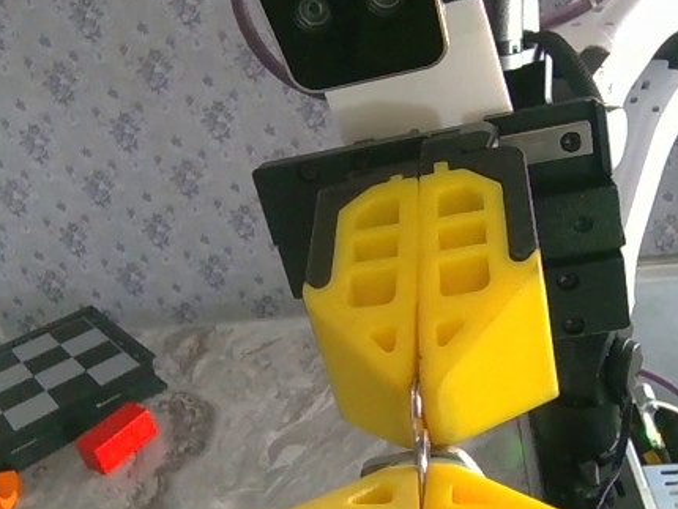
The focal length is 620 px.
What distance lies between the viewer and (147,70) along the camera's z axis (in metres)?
0.736

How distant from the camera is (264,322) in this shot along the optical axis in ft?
2.487

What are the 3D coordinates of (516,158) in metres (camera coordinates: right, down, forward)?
(0.042, -0.023, 0.144)

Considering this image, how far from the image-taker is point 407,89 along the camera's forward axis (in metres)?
0.175

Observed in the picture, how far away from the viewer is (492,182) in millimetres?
140

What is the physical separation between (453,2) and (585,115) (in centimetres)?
4.7

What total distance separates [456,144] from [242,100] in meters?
0.612

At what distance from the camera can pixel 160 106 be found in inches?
29.65

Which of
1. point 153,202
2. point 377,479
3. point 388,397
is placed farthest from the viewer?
point 153,202

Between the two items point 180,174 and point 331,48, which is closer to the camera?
point 331,48

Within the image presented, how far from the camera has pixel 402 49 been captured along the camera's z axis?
0.157 meters

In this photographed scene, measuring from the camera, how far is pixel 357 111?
0.590 ft

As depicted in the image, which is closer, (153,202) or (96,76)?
(96,76)

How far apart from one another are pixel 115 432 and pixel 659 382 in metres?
0.491

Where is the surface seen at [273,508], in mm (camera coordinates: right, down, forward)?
(-52, 202, 494)

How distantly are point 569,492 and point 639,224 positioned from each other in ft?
0.661

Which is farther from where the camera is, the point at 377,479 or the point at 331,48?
the point at 331,48

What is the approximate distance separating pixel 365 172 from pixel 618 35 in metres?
0.245

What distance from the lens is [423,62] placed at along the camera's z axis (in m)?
0.159

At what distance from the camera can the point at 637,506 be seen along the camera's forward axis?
0.416 metres

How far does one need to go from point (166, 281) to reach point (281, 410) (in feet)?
1.082

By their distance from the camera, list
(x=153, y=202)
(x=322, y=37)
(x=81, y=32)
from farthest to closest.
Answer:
(x=153, y=202), (x=81, y=32), (x=322, y=37)

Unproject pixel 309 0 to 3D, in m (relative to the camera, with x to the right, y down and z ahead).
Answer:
(-0.007, -0.061, 0.151)
